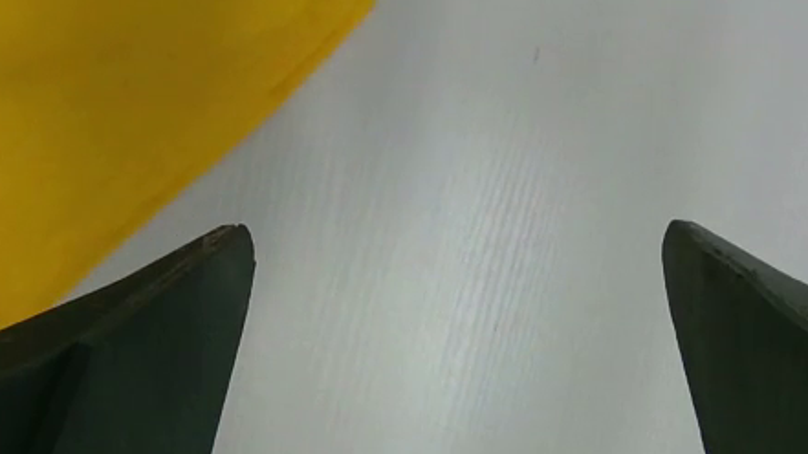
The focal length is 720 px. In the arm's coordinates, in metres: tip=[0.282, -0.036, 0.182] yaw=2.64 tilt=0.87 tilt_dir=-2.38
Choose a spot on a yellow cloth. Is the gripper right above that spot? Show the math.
Yellow cloth: at (94, 0)
Spot straight below the gripper: (328, 171)
Gap right in the picture ≈ -0.090 m
Gap up in the picture ≈ 0.068 m
Picture right, in the arm's axes = (cos(yaw), sin(yaw)) = (cos(2.64), sin(2.64)) = (-0.877, 0.481)
Picture up, in the arm's axes = (-sin(yaw), cos(yaw)) = (-0.481, -0.877)
Move = gap right × picture right + gap up × picture up = -0.090 × (-0.877, 0.481) + 0.068 × (-0.481, -0.877) = (0.046, -0.103) m
New position = tip + move = (0.282, -0.036) + (0.046, -0.103) = (0.328, -0.139) m
Distance to move = √(0.046² + (-0.103)²) = 0.113 m
Lined up (within 0.02 m)? 0.113 ≥ 0.02, so no
